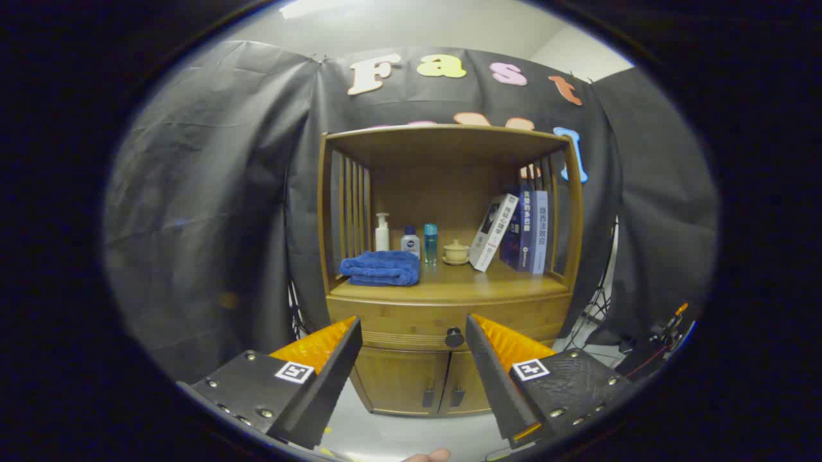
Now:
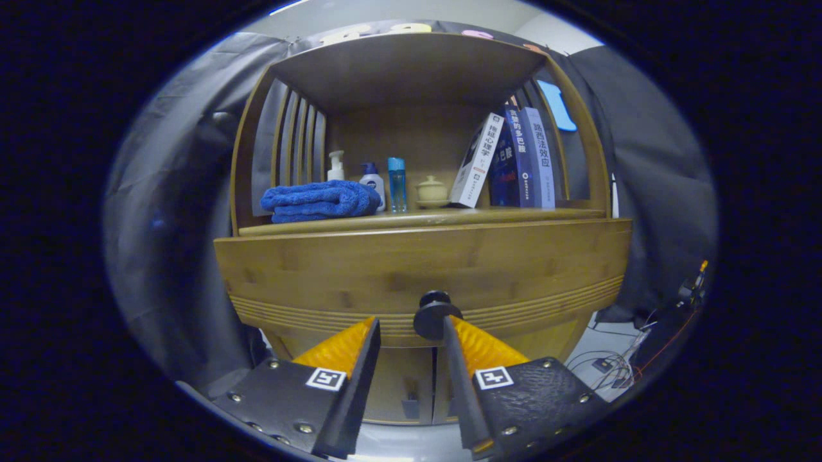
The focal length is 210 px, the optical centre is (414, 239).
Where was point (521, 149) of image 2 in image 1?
[526, 228]
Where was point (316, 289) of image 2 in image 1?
[389, 331]
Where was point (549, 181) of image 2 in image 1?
[542, 255]
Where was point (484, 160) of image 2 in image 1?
[497, 237]
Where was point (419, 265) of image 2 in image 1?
[447, 323]
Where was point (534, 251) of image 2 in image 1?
[511, 316]
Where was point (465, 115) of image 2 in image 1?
[486, 175]
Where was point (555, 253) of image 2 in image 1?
[524, 317]
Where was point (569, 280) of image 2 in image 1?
[533, 330]
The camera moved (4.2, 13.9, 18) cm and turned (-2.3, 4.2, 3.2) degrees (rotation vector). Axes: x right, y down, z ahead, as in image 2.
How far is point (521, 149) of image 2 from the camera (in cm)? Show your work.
In image 1: (526, 228)
Lens distortion: too large to triangulate
Depth ≈ 35.5 cm
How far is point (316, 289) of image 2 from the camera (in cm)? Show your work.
In image 1: (389, 331)
Lens distortion: too large to triangulate
Depth ≈ 21.5 cm
